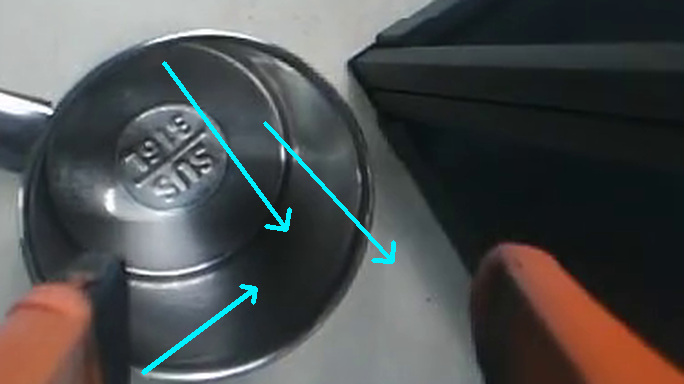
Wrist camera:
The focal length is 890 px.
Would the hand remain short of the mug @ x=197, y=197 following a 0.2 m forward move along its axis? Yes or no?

no

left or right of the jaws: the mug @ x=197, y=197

left

